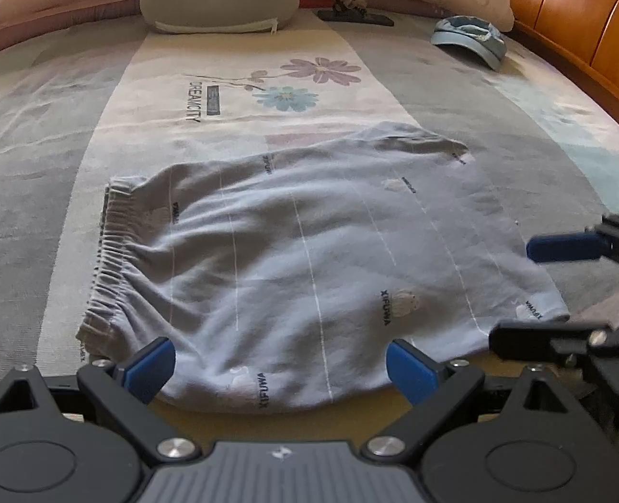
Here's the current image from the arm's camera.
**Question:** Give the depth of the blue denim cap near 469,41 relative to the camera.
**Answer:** Around 580 millimetres

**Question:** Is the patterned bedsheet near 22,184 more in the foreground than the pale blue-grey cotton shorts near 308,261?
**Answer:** Nope

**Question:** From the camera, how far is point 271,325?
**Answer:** Around 189 millimetres

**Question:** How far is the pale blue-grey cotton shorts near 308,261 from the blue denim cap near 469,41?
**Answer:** Around 656 millimetres

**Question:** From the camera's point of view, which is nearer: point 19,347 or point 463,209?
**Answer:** Point 19,347

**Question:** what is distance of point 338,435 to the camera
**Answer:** Around 165 millimetres

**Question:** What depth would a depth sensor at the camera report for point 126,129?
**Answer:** Around 308 millimetres

